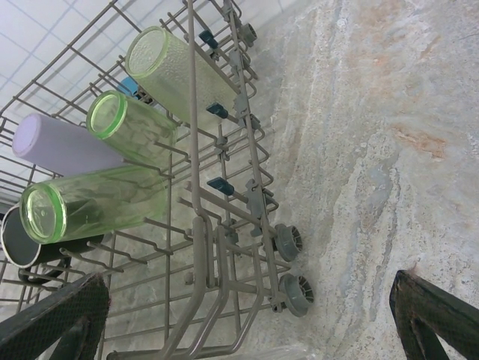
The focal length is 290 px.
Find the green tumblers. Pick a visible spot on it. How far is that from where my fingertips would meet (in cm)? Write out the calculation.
Where the fingertips would meet: pixel (248, 287), depth ≈ 9.5 cm
Green tumblers: pixel (98, 203), depth ≈ 31.2 cm
Forward = object depth − fingertip depth = 31.2 − 9.5 = 21.7 cm
Right of the fingertips ≈ -15.6 cm
Down from the fingertips ≈ -1.0 cm
Total distance = √(forward² + right² + down²) = √(21.7² + (-15.6)² + (-1.0)²) = 26.7 cm
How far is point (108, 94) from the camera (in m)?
0.358
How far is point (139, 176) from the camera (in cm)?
37.0
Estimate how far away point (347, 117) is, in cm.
31.7
